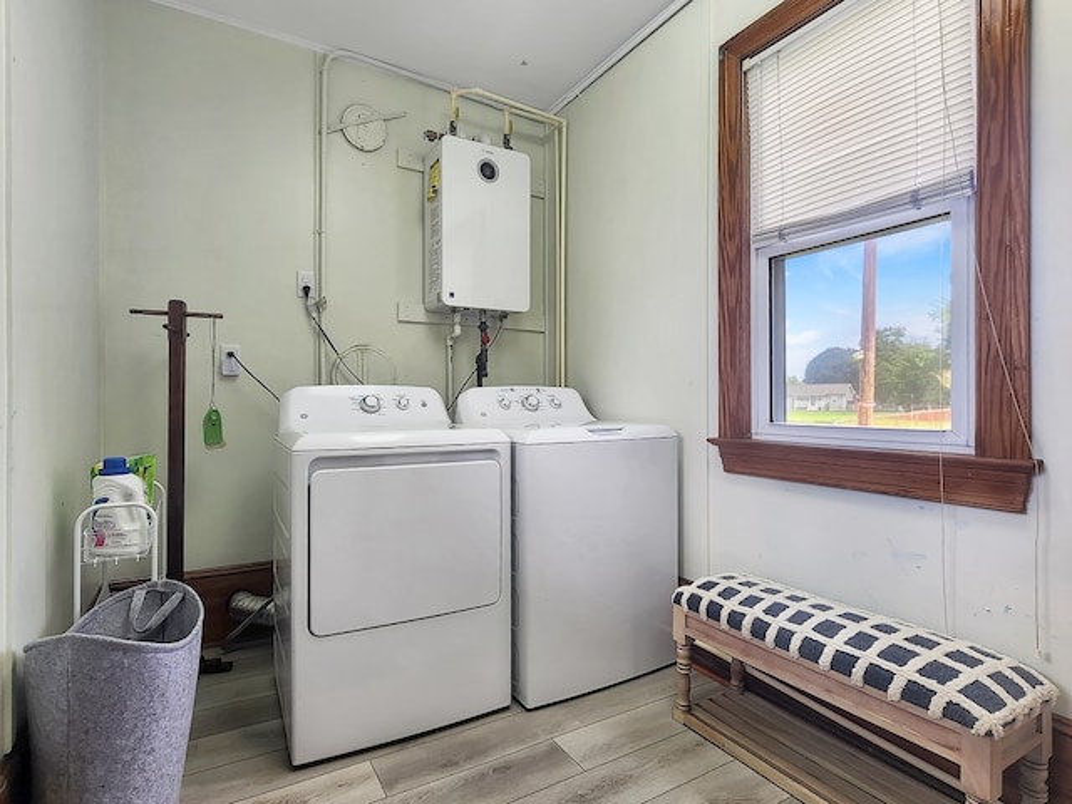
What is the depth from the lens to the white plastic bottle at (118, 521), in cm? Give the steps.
Edge pixels: (119, 456), (119, 557)
Real span parallel to the image plane ≈ 26.0 cm
Apparent span = 557 − 456 = 101 px
Focal length ≈ 550 px
Depth = focal length × real span / apparent span = 550 × 26.0 / 101 = 141.6 cm
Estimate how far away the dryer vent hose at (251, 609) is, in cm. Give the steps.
Edge pixels: (228, 610), (274, 610)
Real span parallel to the image plane ≈ 17.6 cm
Apparent span = 274 − 228 = 46 px
Depth = focal length × real span / apparent span = 550 × 17.6 / 46 = 210.4 cm
